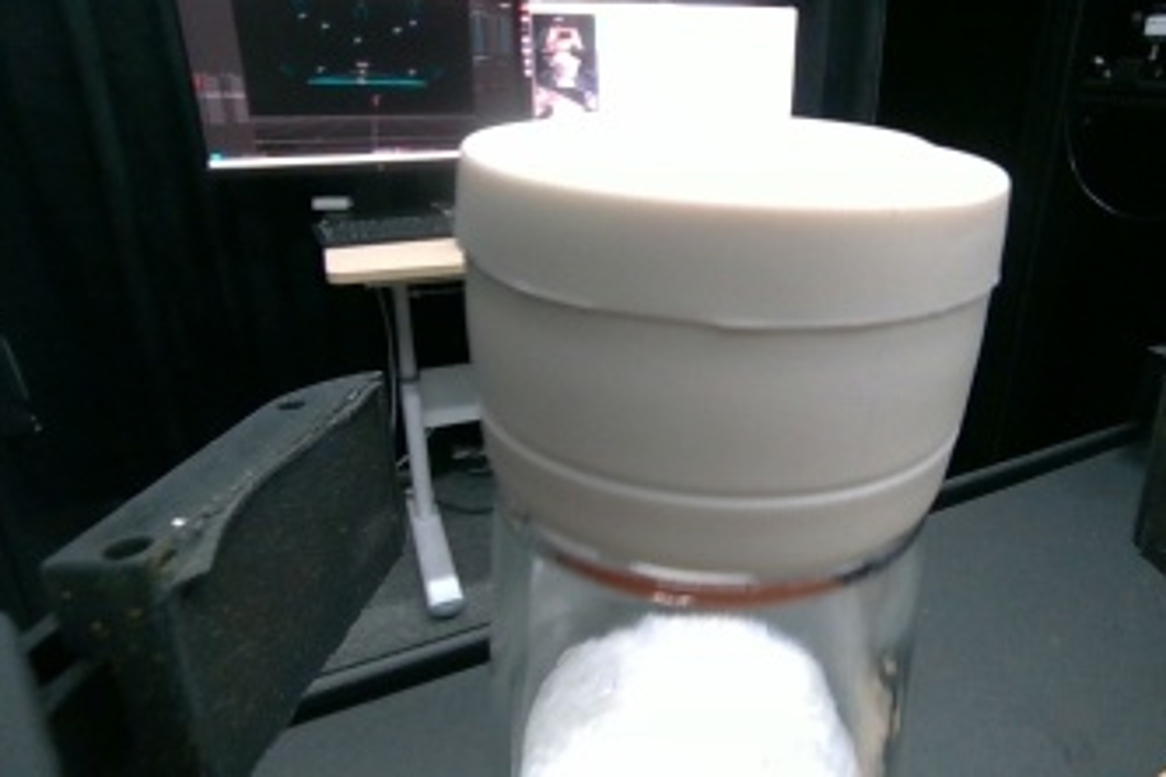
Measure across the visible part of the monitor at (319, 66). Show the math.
Actual size ≈ 74.0 cm
Edges: (190, 66), (519, 66)
Size in pixels = 519 − 190 = 329 px
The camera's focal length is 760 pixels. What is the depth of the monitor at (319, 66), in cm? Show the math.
Distance from the camera = focal length × actual size ÷ size in pixels = 760 × 74.0 ÷ 329 = 170.9 cm
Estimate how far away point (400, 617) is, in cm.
157.8
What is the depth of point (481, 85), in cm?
196.3
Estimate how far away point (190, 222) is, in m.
1.875
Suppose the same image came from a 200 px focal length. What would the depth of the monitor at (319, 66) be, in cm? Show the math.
Distance from the camera = focal length × actual size ÷ size in pixels = 200 × 74.0 ÷ 329 = 45.0 cm
